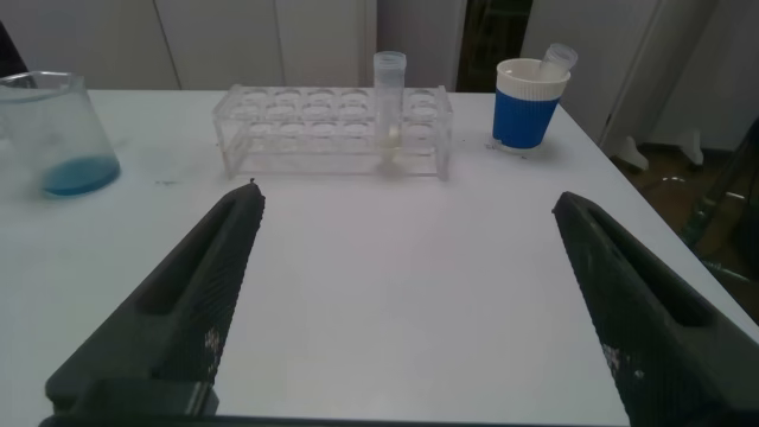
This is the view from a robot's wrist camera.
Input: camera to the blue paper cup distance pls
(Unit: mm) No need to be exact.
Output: roughly 416 mm
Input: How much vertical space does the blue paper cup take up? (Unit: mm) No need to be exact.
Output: roughly 89 mm
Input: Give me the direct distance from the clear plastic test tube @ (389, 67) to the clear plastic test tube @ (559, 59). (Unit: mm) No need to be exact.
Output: roughly 187 mm
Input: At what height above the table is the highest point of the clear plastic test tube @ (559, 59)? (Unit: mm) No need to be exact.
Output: roughly 112 mm
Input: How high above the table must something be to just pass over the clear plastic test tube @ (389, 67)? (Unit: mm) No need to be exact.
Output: roughly 116 mm
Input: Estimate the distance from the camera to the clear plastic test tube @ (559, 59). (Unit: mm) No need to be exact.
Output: roughly 400 mm
